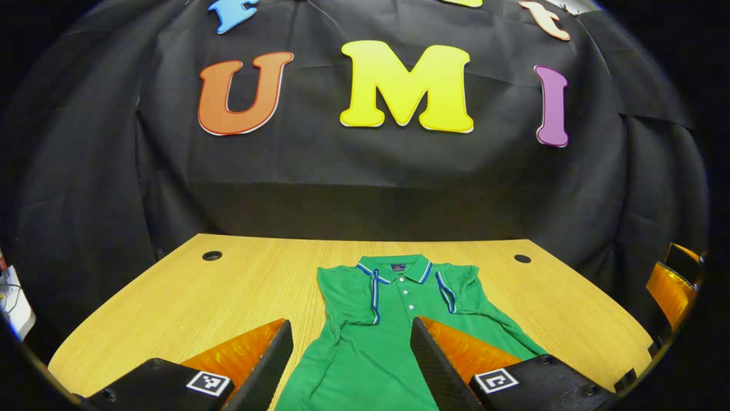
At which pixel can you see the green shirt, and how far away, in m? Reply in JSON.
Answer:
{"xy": [372, 372], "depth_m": 0.237}

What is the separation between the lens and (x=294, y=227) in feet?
2.133

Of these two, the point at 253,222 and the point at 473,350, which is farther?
the point at 253,222

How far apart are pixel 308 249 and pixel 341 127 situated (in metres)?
0.359

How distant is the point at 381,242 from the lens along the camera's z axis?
0.664m

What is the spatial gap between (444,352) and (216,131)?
731mm

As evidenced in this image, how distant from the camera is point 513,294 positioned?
0.390 m

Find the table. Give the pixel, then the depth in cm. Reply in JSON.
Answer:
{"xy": [234, 286], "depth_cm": 40.1}

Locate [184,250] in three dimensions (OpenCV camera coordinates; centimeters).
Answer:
(-47.7, 12.4, 51.2)

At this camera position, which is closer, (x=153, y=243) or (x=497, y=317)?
(x=497, y=317)

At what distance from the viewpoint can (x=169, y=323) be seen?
10.34 inches

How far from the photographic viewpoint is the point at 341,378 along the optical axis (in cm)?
22.5

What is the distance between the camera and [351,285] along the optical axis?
43.4 cm

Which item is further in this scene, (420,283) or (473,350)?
(420,283)

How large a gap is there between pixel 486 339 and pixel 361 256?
1.195 ft

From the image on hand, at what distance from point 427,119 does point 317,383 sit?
2.094 feet

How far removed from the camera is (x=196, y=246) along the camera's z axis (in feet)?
1.771

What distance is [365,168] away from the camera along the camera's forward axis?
23.75 inches

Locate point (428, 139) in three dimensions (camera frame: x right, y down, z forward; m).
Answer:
(0.160, -0.189, 0.582)
